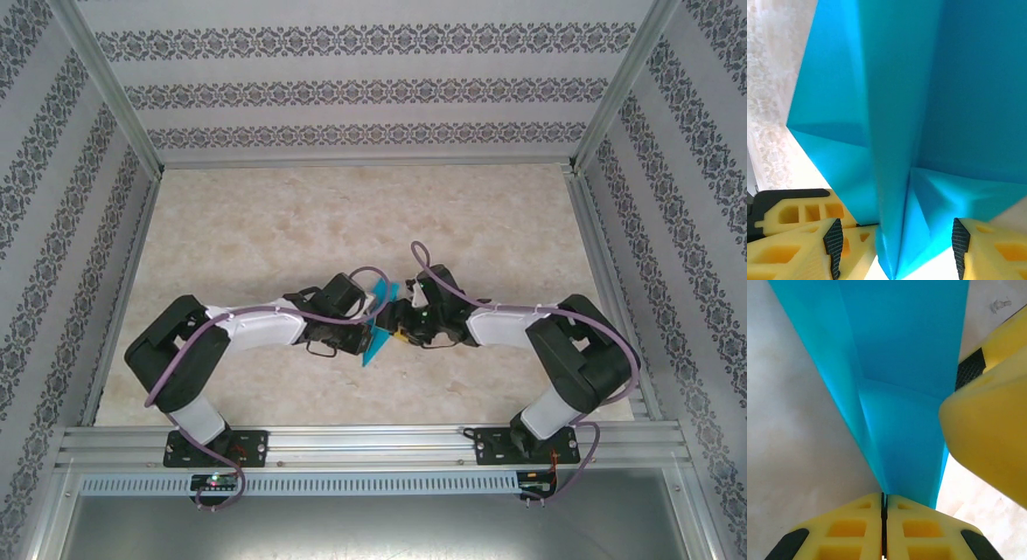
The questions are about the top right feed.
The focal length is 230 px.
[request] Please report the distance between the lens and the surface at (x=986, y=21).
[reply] 7.4 centimetres.
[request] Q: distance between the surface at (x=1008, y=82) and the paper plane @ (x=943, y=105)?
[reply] 2.8 centimetres.
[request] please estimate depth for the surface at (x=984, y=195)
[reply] 8.6 centimetres.
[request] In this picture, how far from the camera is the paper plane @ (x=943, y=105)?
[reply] 9.5 centimetres.
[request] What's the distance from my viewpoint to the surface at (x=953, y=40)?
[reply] 8.5 centimetres.
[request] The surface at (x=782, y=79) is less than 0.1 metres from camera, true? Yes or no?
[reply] No.
